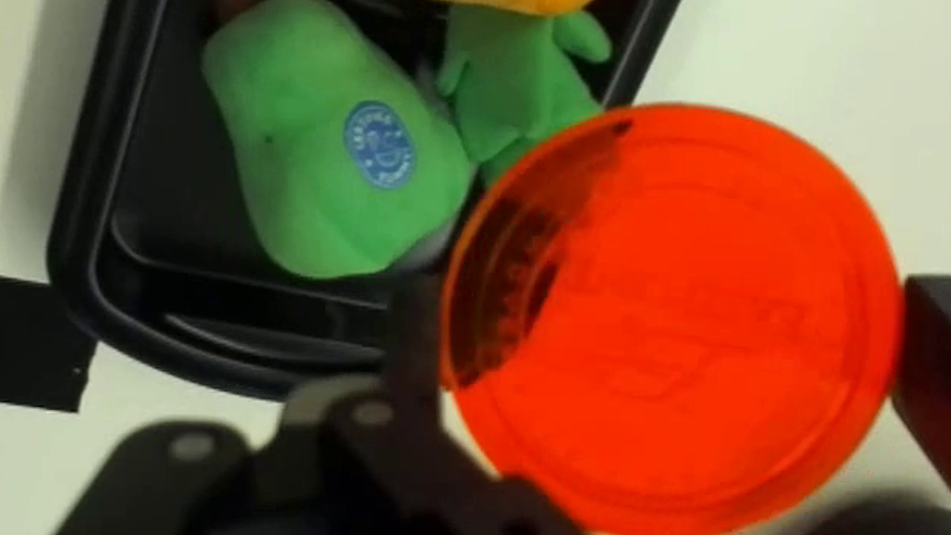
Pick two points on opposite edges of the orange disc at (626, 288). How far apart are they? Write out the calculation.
Real size ≈ 6.4 cm
Edges: (488, 193), (858, 447)
Size in pixels = sqrt((858 - 488)^2 + (447 - 193)^2) = 449 px
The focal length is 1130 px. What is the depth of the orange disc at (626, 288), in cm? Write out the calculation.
Depth = focal length * real size / size in pixels = 1130 * 6.4 / 449 = 16.1 cm
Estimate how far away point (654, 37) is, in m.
0.33
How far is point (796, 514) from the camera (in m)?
0.51
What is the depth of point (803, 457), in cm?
16.2
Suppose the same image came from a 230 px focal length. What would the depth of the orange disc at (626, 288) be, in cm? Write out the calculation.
Depth = focal length * real size / size in pixels = 230 * 6.4 / 449 = 3.3 cm
